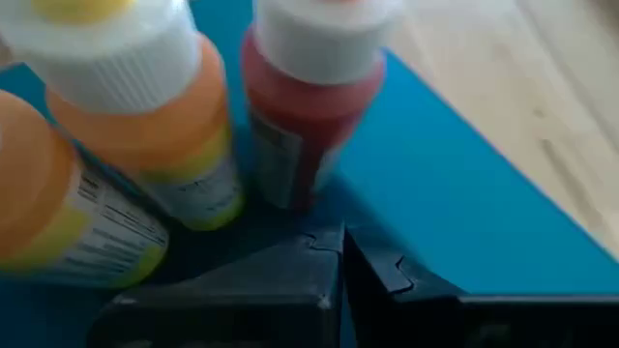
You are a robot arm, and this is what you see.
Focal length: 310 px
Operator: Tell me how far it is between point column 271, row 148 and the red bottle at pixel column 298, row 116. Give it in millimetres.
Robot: 21mm
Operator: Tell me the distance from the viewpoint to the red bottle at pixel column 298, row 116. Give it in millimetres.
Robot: 67mm
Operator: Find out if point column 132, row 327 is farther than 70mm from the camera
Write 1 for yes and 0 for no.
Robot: 0
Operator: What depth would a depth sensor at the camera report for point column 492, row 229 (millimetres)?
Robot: 143mm
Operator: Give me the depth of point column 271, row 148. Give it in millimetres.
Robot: 86mm
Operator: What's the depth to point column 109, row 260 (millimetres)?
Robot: 91mm
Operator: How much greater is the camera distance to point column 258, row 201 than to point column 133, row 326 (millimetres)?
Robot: 97mm
